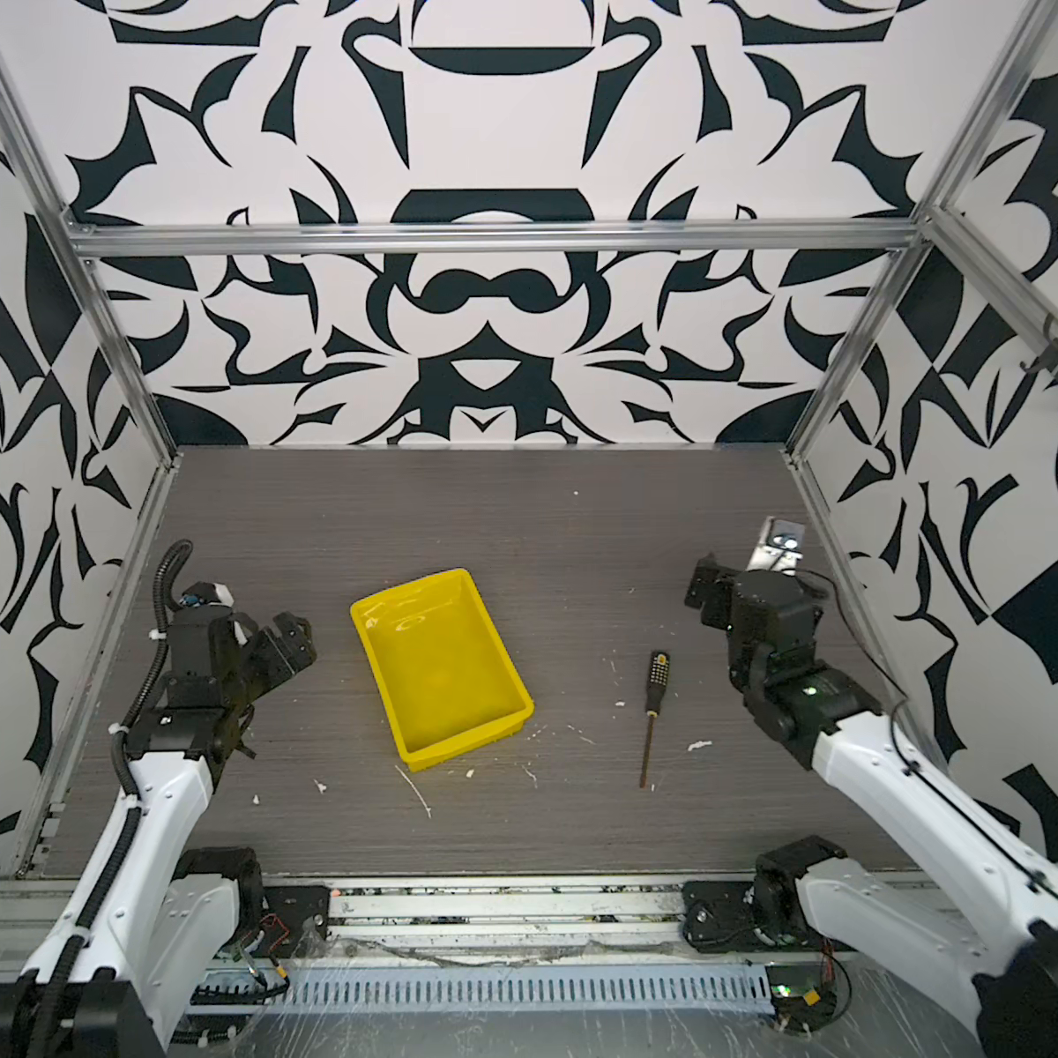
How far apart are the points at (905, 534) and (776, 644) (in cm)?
54.7
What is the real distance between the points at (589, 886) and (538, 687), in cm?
25.5
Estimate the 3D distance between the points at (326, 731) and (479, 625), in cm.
25.2
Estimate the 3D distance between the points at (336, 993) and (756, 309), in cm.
109.6
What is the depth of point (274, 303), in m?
1.049
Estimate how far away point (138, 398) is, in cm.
117.2
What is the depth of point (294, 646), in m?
0.769
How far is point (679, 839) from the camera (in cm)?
81.1
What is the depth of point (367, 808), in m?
0.844
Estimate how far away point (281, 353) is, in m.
1.128
